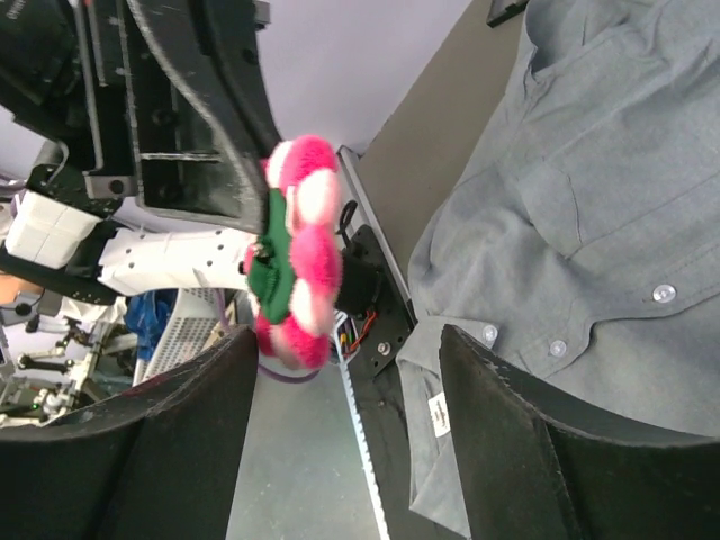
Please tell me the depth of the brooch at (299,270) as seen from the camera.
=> ~10.9 centimeters
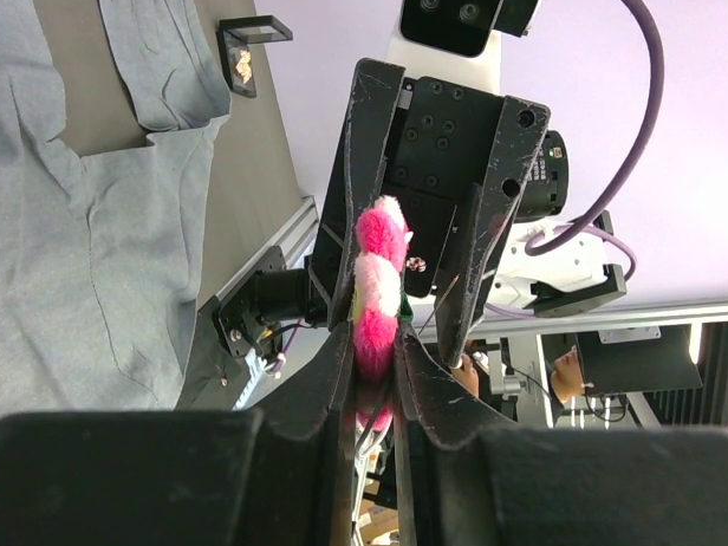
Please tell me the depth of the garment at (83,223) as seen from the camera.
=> ~32.7 centimeters
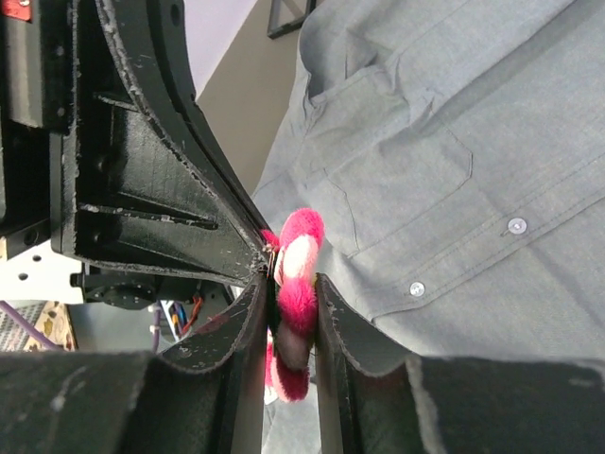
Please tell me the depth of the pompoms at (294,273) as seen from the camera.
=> ~12.0 centimeters
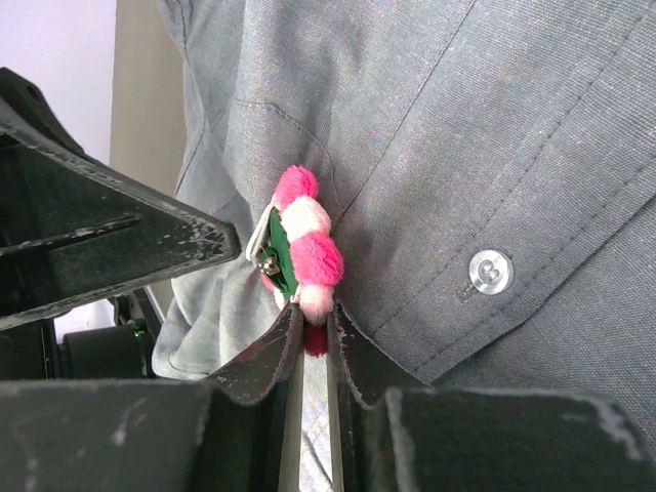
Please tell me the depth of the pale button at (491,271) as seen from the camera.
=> ~10.2 centimeters
